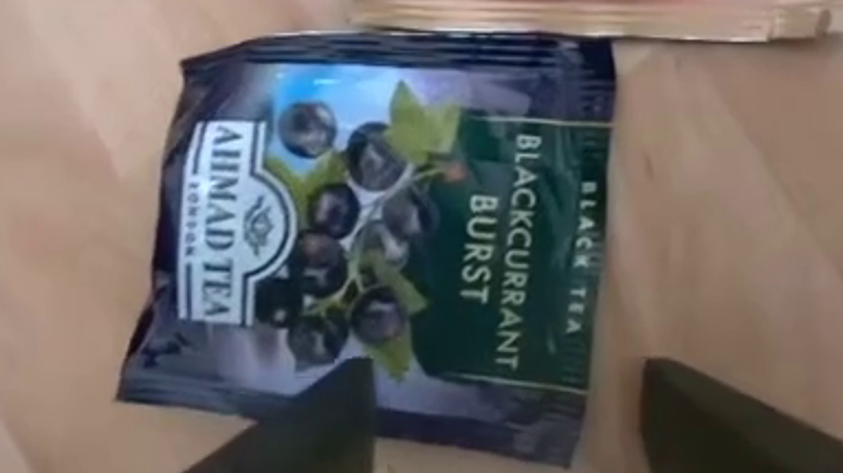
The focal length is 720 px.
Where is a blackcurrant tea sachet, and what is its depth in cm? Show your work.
Location: (381, 232)
Edges: (162, 191), (602, 256)
Size in the image = √((602 - 162)² + (256 - 191)²) = 445 px
Actual size ≈ 5.7 cm
Depth = focal length · actual size / size in the image = 720 · 5.7 / 445 = 9.2 cm
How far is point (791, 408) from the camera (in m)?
0.087
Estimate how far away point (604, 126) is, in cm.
8.8
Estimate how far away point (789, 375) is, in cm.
8.6
